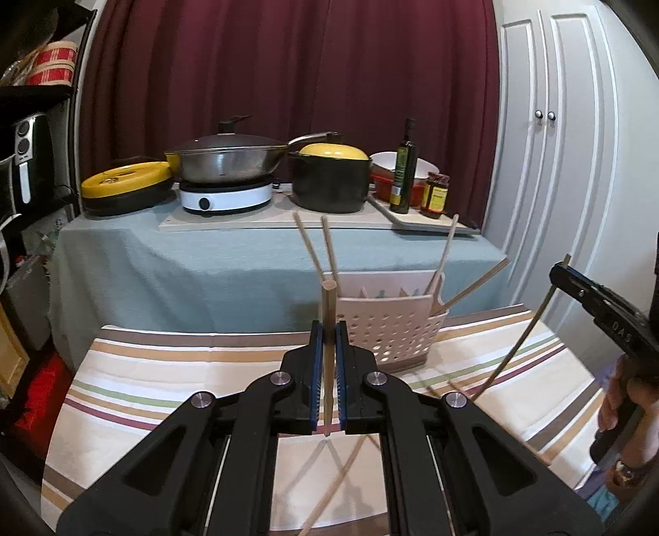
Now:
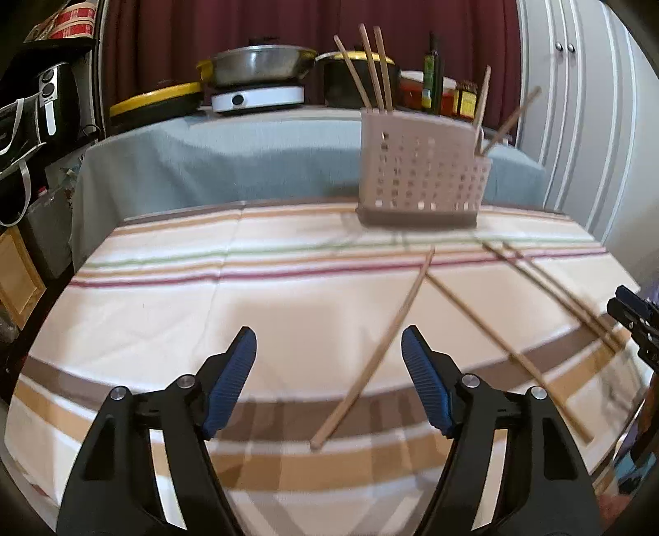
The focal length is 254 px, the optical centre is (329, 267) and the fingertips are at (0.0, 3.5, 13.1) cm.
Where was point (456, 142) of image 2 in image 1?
[411, 312]
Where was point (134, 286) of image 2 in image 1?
[129, 426]
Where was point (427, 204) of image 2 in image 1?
[379, 359]
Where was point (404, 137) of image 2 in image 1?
[357, 315]
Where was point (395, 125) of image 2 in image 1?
[348, 306]
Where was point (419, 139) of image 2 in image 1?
[372, 317]
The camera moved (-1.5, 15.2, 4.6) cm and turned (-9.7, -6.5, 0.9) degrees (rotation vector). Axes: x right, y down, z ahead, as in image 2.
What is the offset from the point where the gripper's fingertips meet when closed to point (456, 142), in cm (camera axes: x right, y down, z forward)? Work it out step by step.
Same point in image 1: (411, 312)
Lens distortion: too large to triangulate
Estimated depth ≈ 25.0 cm
Right of the camera ≈ 15.3 cm
Down from the camera ≈ -14.9 cm
Offset = (right, down, depth) − fingertips = (15.3, -14.9, 25.0) − (0.0, 3.5, 13.1) = (15.3, -18.4, 11.9) cm
Would closing now pinch that exact spot? no
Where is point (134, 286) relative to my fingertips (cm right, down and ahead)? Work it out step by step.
Same point in image 1: (129, 426)
Lens distortion: too large to triangulate
Estimated depth ≈ 22.1 cm
Right of the camera ≈ -21.7 cm
Down from the camera ≈ 2.1 cm
Offset = (right, down, depth) − fingertips = (-21.7, 2.1, 22.1) − (0.0, 3.5, 13.1) = (-21.7, -1.4, 9.0) cm
Would closing now pinch that exact spot? no
